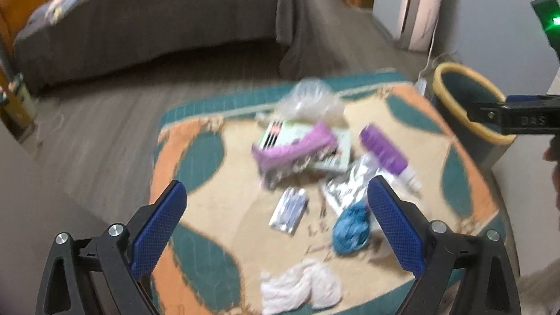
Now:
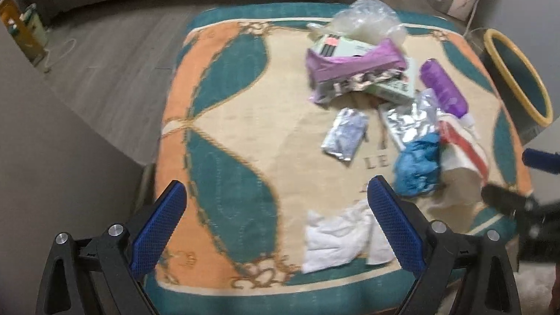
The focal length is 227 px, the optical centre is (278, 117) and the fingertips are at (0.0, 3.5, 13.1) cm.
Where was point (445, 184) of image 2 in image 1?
[379, 239]
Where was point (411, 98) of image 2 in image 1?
[345, 169]
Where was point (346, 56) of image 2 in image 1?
[286, 143]
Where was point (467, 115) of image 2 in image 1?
[407, 169]
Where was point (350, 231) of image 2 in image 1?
[295, 284]
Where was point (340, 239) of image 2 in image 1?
[287, 290]
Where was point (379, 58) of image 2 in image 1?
[310, 144]
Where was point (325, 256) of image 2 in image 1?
[277, 304]
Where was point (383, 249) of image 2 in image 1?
[325, 296]
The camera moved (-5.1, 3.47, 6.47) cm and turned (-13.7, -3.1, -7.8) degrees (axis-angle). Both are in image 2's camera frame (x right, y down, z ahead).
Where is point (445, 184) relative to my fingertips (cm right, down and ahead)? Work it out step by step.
In image 1: (379, 239)
Lens distortion: too large to triangulate
Estimated depth ≈ 16.7 cm
Right of the camera ≈ 16.0 cm
Down from the camera ≈ 6.4 cm
From the fingertips = (right, down, depth) - fingertips = (16.0, 6.4, 16.7) - (0.0, 3.5, 13.1) = (16.0, 2.9, 3.6) cm
Between the fingers? no
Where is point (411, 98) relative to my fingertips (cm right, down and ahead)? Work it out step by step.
In image 1: (345, 169)
Lens distortion: too large to triangulate
Estimated depth ≈ 21.8 cm
Right of the camera ≈ 14.7 cm
Down from the camera ≈ -2.1 cm
From the fingertips = (right, down, depth) - fingertips = (14.7, -2.1, 21.8) - (0.0, 3.5, 13.1) = (14.7, -5.6, 8.7) cm
Between the fingers? no
